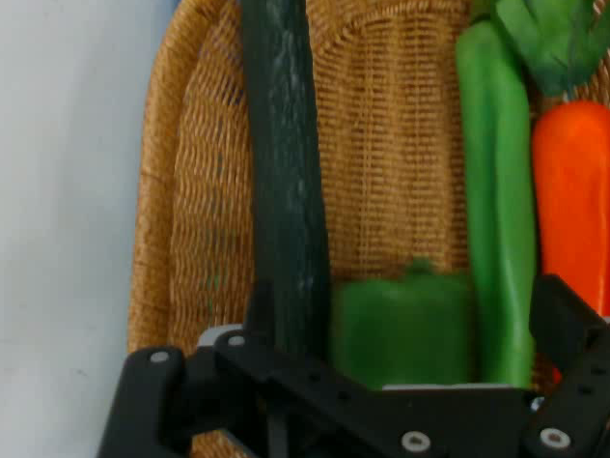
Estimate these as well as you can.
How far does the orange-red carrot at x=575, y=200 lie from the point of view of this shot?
The distance from the camera to the orange-red carrot at x=575, y=200 is 27.1 cm.

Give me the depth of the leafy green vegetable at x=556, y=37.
The leafy green vegetable at x=556, y=37 is at a depth of 27.7 cm.

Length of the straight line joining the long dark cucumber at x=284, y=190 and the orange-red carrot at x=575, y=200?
A string stretched from the long dark cucumber at x=284, y=190 to the orange-red carrot at x=575, y=200 would measure 13.6 cm.

